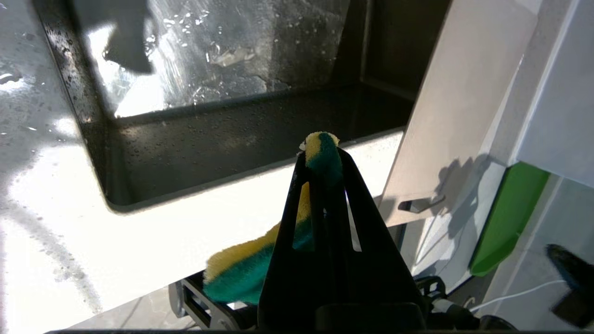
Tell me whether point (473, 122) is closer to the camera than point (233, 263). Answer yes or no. No.
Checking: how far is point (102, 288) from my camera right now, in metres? 0.280
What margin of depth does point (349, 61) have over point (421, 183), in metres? 0.081
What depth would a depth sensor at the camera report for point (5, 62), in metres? 0.186
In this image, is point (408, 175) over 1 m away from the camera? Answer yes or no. No.
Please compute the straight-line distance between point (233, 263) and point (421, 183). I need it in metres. 0.465
